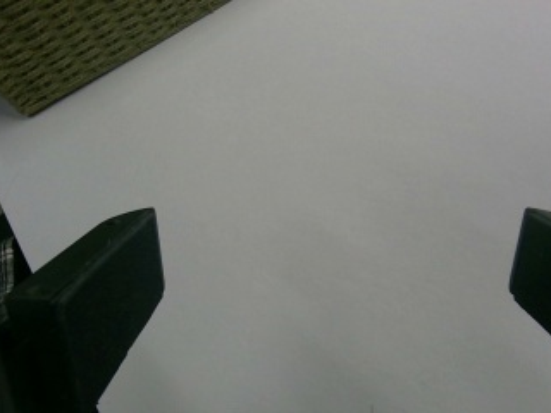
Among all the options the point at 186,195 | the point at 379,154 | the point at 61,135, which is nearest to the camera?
the point at 379,154

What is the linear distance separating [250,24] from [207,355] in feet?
1.160

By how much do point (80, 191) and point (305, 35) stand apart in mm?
263

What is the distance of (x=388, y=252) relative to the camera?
0.227 meters

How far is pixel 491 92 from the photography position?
0.928 feet

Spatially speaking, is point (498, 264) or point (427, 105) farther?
point (427, 105)

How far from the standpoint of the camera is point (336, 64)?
0.347 m

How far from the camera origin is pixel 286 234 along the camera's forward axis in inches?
9.92

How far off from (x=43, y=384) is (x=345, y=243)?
19.3cm

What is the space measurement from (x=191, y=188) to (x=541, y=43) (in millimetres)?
316

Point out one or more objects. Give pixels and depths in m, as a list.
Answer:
- basket (66, 43): 0.386 m

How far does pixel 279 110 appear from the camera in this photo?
326 mm

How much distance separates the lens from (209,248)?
0.853 ft

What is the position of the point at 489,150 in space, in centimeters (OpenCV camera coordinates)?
(15.0, -3.9, 25.2)

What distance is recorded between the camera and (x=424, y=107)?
29.0 centimetres

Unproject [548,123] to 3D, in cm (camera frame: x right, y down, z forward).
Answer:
(19.5, -6.0, 25.3)

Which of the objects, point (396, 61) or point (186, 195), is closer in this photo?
point (186, 195)

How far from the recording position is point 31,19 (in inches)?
14.27
